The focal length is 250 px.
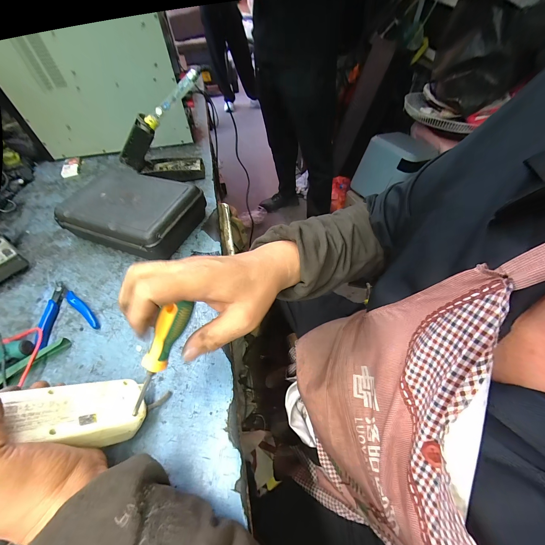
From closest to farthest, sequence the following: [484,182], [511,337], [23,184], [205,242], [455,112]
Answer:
[511,337]
[484,182]
[205,242]
[23,184]
[455,112]

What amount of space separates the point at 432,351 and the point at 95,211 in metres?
0.533

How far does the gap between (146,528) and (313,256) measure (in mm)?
266

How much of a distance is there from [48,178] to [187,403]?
2.372 ft

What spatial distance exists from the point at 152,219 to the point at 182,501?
1.218ft

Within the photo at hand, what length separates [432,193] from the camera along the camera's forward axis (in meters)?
0.260

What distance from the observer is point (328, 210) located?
179.7 centimetres

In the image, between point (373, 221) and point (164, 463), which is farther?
point (373, 221)

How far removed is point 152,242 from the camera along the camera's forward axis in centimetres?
39.3

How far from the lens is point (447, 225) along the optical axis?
225 mm

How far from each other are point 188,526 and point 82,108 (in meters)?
0.866

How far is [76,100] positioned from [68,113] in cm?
4.4

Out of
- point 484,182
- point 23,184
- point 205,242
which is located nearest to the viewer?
point 484,182

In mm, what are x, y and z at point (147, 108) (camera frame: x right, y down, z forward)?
(-334, -440, 659)

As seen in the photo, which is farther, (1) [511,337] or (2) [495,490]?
(1) [511,337]

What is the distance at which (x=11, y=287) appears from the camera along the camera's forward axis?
1.386ft

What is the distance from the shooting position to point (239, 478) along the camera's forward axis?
0.253 meters

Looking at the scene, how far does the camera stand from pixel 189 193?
1.467 feet

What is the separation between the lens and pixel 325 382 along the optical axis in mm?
346

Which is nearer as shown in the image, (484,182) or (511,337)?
(511,337)

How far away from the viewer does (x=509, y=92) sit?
3.471 feet

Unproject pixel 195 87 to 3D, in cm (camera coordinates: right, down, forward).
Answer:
(-33.8, -80.9, 107.5)

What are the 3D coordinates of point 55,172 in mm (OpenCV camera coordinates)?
(-591, -273, 669)
